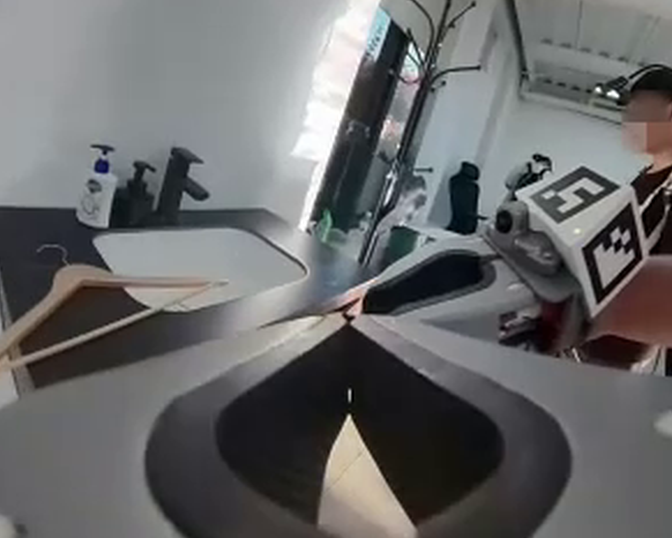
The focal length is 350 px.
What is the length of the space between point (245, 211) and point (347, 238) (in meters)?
1.06

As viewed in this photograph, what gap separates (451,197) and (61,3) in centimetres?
328.4

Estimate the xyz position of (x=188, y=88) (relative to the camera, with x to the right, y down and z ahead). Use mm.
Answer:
(-370, -416, 730)

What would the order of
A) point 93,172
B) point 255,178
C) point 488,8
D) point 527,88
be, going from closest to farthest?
1. point 93,172
2. point 255,178
3. point 488,8
4. point 527,88

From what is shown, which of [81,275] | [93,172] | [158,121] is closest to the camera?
[81,275]

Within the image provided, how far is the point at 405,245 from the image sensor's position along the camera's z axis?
212.0 centimetres

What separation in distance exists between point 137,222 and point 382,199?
2.937 feet

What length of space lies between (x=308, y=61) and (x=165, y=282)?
0.82 m

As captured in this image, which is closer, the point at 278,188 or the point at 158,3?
the point at 158,3

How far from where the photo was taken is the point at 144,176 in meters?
0.77

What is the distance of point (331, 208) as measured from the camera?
2052 mm

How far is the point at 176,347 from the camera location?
493 millimetres

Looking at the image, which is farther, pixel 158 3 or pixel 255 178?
pixel 255 178

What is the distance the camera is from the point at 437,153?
2.70 meters

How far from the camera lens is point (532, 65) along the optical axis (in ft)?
11.79

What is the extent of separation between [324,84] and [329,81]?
27 millimetres

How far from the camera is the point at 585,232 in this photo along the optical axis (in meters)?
0.18

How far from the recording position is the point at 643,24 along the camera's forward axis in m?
2.00

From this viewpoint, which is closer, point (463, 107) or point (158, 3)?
point (158, 3)

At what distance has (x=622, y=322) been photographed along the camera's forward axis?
0.25 meters

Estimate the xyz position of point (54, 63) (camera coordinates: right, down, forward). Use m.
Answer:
(-0.552, -0.344, 0.480)

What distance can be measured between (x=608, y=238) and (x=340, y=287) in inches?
26.60

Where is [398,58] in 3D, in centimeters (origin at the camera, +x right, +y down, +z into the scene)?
(38.9, -126.8, 183.9)
